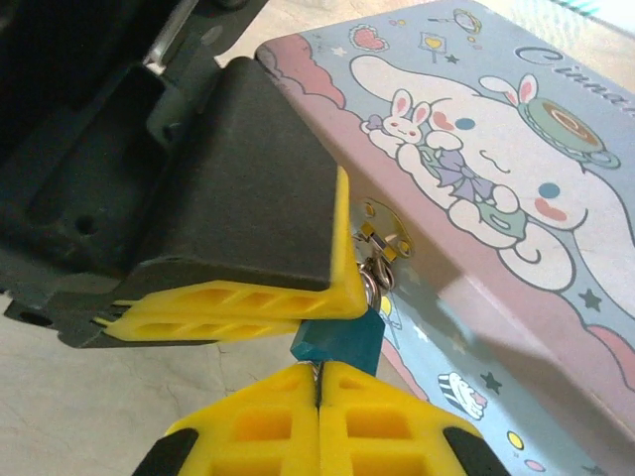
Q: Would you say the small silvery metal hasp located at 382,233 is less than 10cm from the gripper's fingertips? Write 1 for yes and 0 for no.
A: 1
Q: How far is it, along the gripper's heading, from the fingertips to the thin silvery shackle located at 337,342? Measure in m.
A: 0.010m along the approach axis.
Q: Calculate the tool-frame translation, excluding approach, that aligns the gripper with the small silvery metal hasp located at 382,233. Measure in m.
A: Shift 0.020m to the right and 0.022m up.
